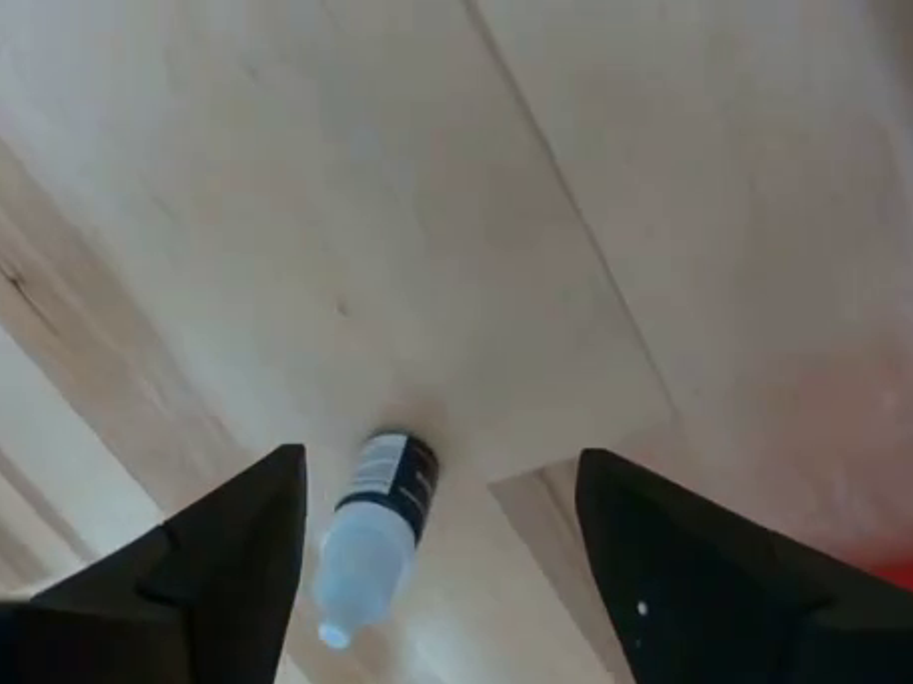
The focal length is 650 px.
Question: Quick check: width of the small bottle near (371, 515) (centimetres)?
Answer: 1.7 cm.

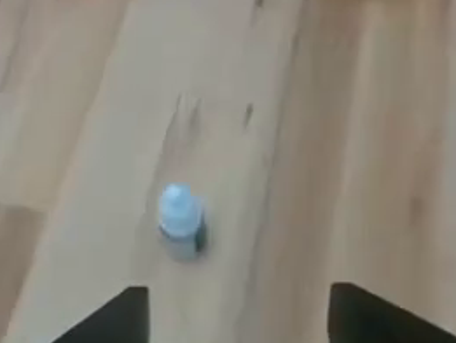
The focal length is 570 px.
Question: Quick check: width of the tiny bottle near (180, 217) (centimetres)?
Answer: 1.9 cm.

